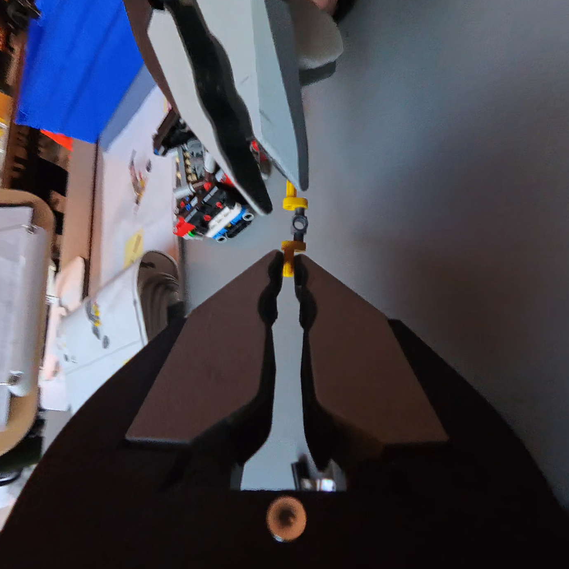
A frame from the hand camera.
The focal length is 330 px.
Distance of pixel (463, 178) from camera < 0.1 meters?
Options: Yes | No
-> No
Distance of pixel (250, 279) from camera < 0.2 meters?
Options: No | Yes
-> Yes
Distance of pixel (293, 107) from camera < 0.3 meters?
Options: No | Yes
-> Yes
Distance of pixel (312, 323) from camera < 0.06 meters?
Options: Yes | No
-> No
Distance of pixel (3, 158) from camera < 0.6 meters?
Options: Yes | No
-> No
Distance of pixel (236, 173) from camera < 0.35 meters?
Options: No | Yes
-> Yes
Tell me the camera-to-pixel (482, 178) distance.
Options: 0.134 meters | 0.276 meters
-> 0.134 meters
